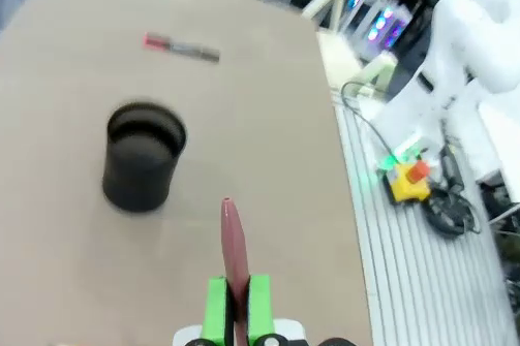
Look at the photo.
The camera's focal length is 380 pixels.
Prompt: Which border of the frame, right or left, lies furthest from the dark cup?
Response: Right

Prompt: Which half of the photo should I crop off to remove the dark cup, right or left?
Response: Left

